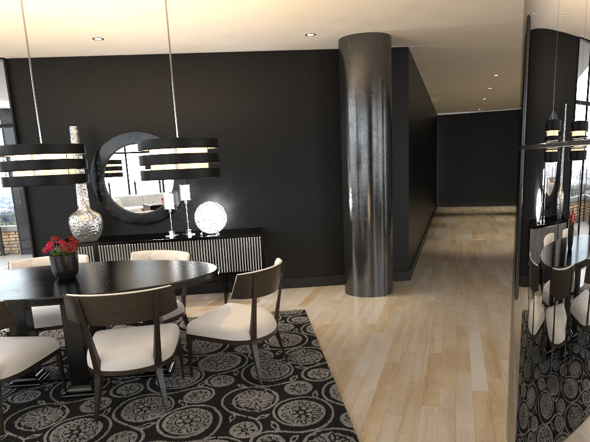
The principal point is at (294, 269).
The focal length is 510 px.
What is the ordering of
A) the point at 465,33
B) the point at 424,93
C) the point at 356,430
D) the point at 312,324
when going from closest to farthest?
the point at 356,430 → the point at 312,324 → the point at 465,33 → the point at 424,93

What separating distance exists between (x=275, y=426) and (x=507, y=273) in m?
4.61

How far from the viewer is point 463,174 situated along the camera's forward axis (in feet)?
50.1

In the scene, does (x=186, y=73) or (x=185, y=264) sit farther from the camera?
(x=186, y=73)

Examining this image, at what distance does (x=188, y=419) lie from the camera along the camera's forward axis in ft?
9.93

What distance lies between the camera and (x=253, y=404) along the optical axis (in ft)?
10.4

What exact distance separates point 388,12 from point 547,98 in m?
4.21

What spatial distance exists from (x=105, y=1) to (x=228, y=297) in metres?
3.20

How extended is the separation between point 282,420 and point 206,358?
1.21m

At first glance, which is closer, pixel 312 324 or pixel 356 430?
pixel 356 430

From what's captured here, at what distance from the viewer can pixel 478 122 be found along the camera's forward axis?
1485cm

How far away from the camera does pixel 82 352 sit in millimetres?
3392

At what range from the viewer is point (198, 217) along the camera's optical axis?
5.44 metres

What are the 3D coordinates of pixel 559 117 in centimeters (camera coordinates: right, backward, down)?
(37, -72, -22)

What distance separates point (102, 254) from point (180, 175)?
2.50 metres

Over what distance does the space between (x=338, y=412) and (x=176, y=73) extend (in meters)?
4.29

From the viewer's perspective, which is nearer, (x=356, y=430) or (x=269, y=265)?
(x=356, y=430)

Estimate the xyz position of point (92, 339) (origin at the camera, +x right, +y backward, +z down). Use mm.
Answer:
(-1188, -2984, 412)

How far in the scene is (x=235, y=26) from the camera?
15.3 ft

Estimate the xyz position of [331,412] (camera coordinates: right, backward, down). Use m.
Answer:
(0.22, -3.04, 0.85)

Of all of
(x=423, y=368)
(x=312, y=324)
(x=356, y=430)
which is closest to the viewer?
(x=356, y=430)

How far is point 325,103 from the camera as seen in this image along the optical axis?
19.2 ft

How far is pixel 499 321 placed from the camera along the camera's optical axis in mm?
4608
